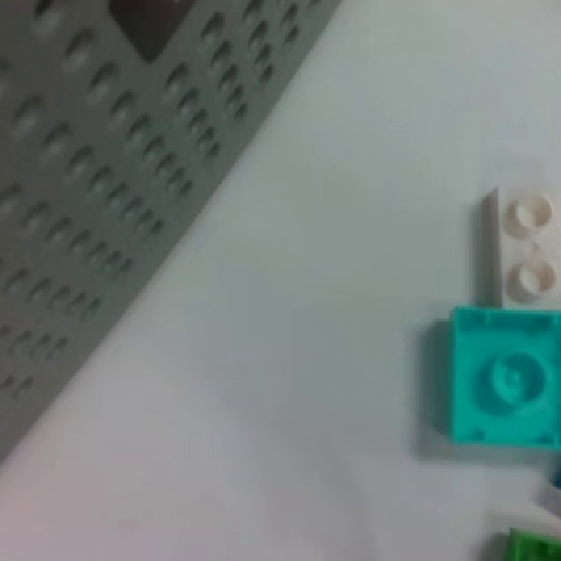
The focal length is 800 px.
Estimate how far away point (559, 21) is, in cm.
21.3
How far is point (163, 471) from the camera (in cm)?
19.7
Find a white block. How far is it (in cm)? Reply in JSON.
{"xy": [524, 259], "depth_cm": 19.6}
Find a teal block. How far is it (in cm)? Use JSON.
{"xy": [510, 377], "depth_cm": 19.4}
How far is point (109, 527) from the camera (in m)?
0.195
